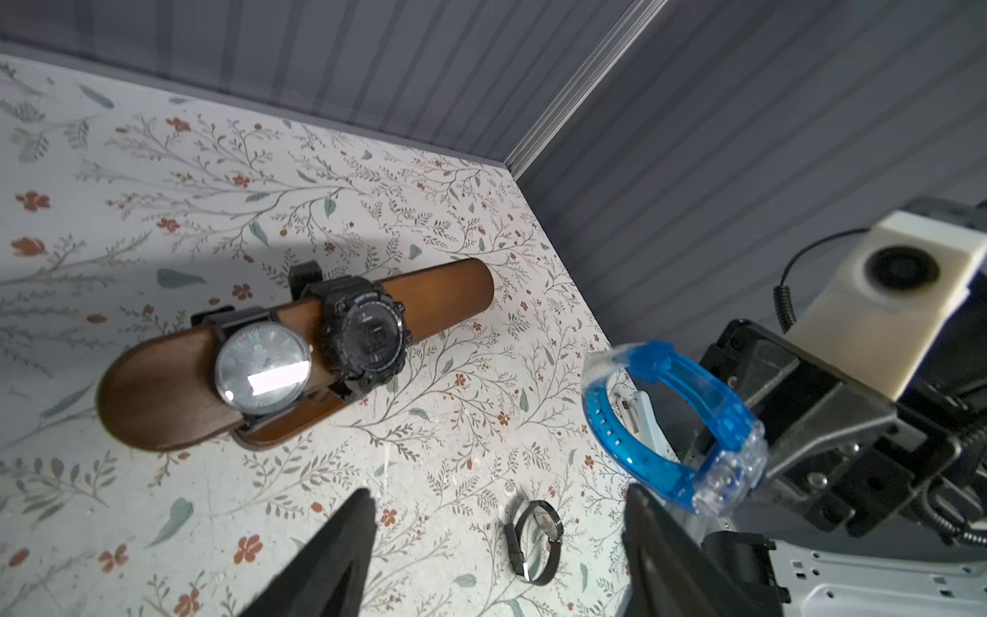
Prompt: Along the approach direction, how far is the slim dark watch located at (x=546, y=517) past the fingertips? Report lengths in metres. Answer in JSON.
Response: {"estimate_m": 0.180}

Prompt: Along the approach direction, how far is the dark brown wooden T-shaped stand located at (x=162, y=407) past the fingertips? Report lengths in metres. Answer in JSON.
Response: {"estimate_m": 0.042}

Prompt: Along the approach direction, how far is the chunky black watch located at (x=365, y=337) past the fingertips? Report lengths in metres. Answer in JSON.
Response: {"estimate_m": 0.101}

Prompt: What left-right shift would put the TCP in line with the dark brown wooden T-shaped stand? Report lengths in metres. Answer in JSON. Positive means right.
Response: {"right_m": -0.130}

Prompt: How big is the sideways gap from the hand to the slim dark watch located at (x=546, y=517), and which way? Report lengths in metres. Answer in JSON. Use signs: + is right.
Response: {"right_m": 0.059}

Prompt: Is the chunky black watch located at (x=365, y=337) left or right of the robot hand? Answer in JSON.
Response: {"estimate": "left"}

